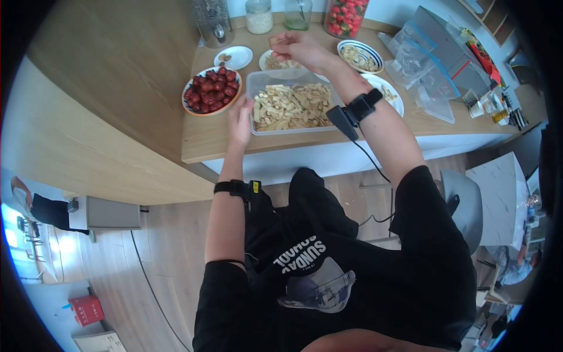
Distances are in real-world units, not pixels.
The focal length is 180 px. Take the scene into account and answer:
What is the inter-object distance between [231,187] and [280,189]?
3.081 feet

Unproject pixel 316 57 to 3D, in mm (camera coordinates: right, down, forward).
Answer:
(68, -193, 263)

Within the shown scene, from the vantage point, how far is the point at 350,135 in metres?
0.300

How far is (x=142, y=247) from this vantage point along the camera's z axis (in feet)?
3.747

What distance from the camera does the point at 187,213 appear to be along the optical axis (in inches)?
47.87

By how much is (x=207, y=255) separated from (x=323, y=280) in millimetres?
226

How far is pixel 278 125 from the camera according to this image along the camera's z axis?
42.4cm

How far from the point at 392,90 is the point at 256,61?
0.462 m

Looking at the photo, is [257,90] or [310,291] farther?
[257,90]

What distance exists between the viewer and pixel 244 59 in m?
0.511

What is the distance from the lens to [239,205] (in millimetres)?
354

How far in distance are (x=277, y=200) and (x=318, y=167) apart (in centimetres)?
46.8

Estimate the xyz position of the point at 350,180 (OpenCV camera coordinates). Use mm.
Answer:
(539, 78, 1270)

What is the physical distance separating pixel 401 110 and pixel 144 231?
1818 mm

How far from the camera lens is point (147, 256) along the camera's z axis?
1.126 m

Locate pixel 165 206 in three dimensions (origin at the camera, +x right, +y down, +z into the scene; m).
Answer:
(-0.872, 0.282, 1.189)

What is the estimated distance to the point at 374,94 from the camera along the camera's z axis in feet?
0.827

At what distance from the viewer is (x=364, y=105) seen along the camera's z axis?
25.4cm

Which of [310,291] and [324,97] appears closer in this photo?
[310,291]

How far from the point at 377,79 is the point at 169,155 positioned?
652 millimetres
